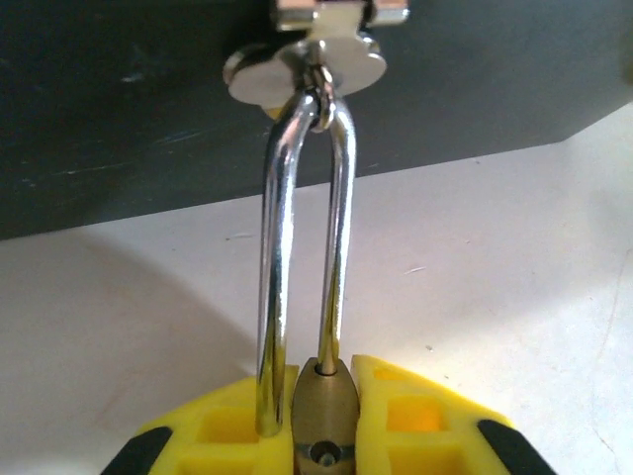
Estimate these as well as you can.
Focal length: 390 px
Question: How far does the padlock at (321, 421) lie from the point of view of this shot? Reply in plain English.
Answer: About 2.8 inches.

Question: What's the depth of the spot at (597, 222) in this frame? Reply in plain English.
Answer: Roughly 5.3 inches.

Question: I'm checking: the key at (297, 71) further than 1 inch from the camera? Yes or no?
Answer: yes

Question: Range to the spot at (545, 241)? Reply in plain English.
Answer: Roughly 5.0 inches from the viewpoint.

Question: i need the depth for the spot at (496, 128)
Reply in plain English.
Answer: Looks like 4.4 inches.

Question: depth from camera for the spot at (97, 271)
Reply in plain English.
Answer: 3.7 inches.

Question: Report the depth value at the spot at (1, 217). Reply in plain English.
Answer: I'd say 3.2 inches.

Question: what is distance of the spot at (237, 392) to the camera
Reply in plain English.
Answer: Maybe 3.0 inches.

